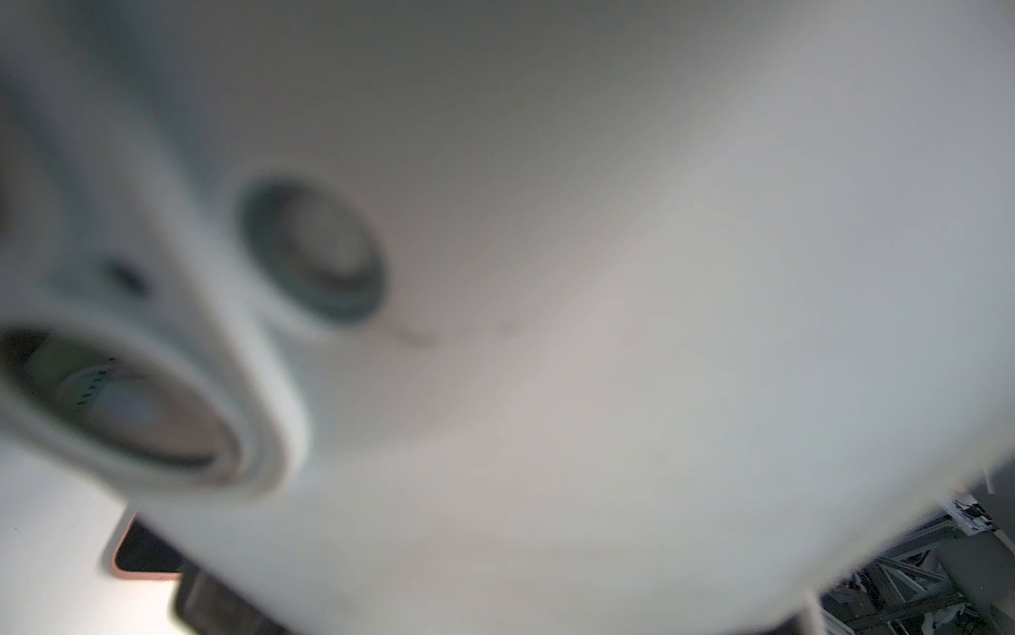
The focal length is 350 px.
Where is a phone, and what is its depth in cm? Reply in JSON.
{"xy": [146, 559], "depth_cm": 25.0}
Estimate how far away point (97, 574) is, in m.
0.236
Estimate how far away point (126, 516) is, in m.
0.261
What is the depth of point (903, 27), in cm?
3.6
